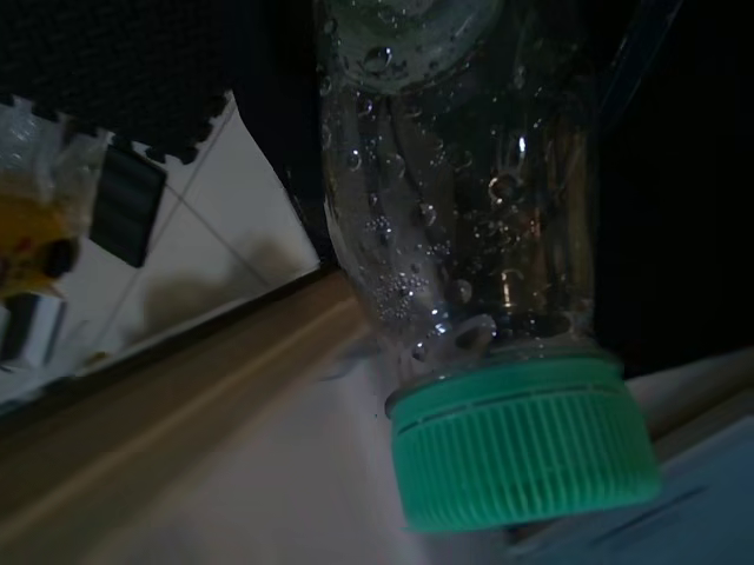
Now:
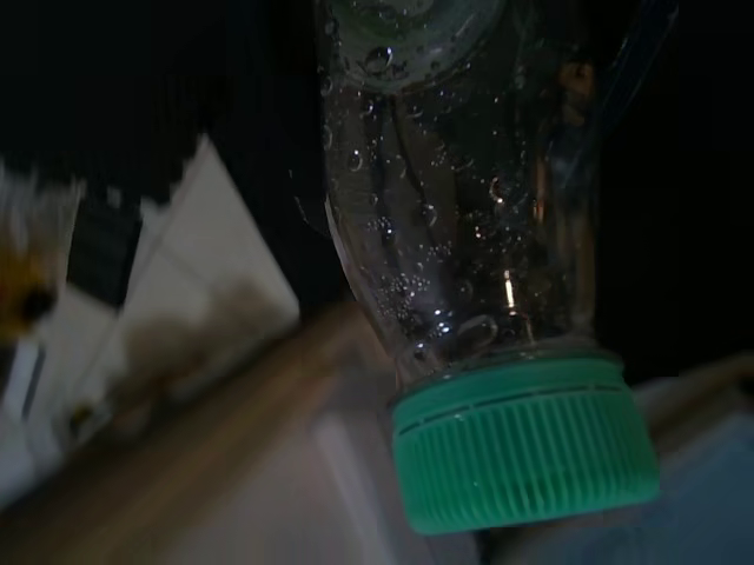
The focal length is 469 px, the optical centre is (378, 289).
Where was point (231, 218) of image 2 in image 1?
[255, 174]
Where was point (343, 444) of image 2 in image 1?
[360, 391]
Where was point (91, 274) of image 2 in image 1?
[114, 229]
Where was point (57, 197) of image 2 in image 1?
[83, 148]
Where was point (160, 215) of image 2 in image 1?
[184, 170]
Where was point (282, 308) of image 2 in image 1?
[303, 270]
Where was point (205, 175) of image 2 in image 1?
[231, 129]
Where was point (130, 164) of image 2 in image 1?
[155, 113]
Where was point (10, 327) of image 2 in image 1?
[33, 279]
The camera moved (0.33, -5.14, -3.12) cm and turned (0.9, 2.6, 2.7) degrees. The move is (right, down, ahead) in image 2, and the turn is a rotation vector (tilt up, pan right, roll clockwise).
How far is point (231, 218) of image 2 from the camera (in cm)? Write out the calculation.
Match in image 1: (255, 174)
Lens distortion: small
Without the rotation = (255, 174) rotated by (-0.9, -2.6, -2.7) degrees = (227, 187)
Disparity in y = 187 − 218 = -31 px
Pixels from centre = 187 − 289 = -102 px
Depth = (focal length × move down − pixels from centre × move ahead) ÷ disparity = (469 × (-5.14) − (-102) × (-3.12)) ÷ (-31) = (-2410.66 − 318.24) ÷ (-31) = -2728.9 ÷ (-31) = 88.0 cm
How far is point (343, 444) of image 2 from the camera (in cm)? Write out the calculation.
Match in image 1: (360, 391)
Lens distortion: small
Without the rotation = (360, 391) rotated by (-0.9, -2.6, -2.7) degrees = (344, 400)
Disparity in y = 400 − 444 = -44 px
Pixels from centre = 400 − 289 = 111 px
Depth = (focal length × move down − pixels from centre × move ahead) ÷ disparity = (469 × (-5.14) − 111 × (-3.12)) ÷ (-44) = (-2410.66 − (-346.32)) ÷ (-44) = -2064.34 ÷ (-44) = 46.9 cm
